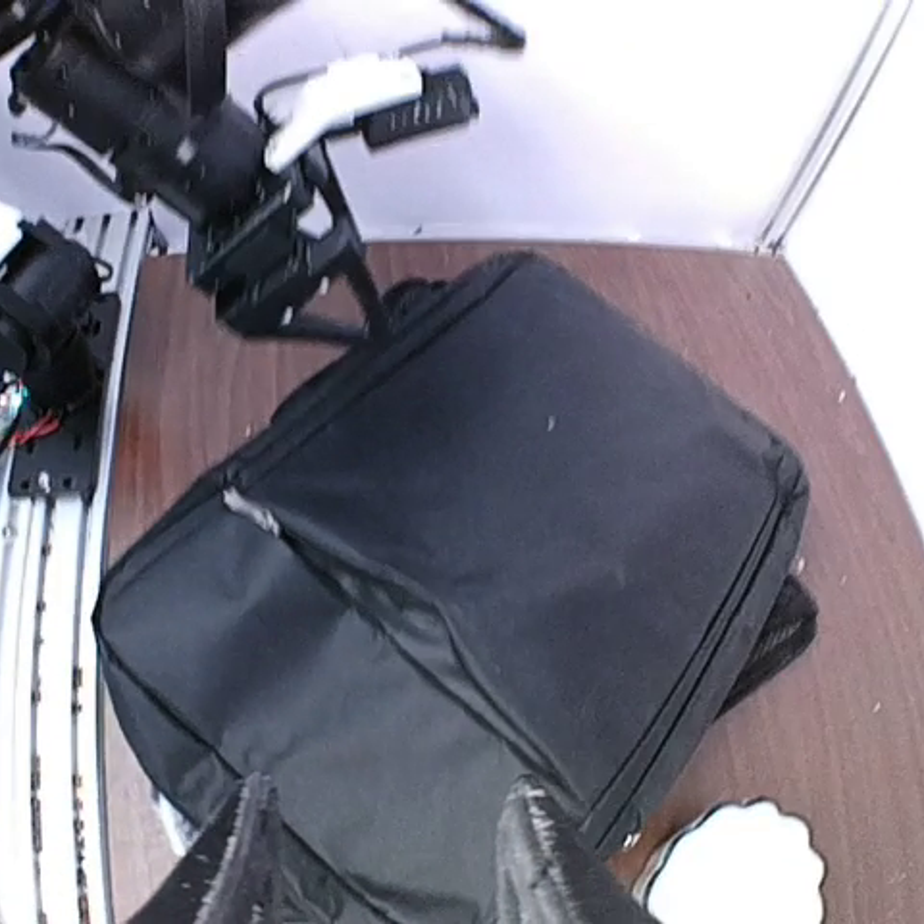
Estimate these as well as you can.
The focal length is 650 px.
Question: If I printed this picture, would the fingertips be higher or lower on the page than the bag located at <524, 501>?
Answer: lower

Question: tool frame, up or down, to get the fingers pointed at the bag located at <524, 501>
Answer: down

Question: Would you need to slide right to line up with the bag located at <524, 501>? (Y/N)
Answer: Y

